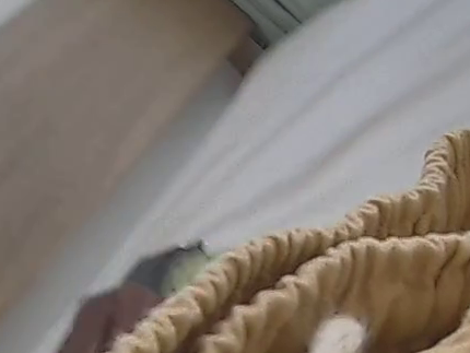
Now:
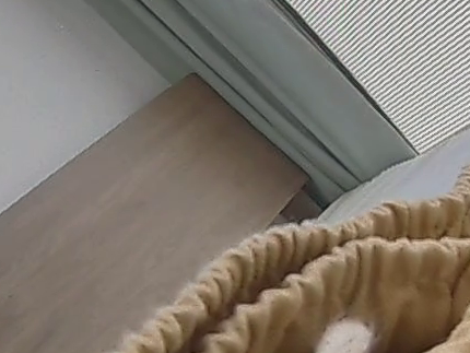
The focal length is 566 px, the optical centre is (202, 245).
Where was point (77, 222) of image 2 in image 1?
[34, 61]
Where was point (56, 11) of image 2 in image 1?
out of view
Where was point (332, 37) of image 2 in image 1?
out of view
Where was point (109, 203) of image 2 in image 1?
[65, 44]
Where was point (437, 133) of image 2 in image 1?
out of view
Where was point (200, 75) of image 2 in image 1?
out of view
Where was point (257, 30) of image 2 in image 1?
out of view
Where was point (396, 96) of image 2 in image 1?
out of view
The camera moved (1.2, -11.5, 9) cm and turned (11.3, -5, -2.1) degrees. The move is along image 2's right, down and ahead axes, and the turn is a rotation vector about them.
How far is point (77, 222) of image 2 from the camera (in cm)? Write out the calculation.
In image 1: (34, 61)
Lens distortion: too large to triangulate
Depth ≈ 108.9 cm
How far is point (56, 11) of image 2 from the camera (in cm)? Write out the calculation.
In image 1: out of view, so can't triangulate
Depth ≈ 133.9 cm
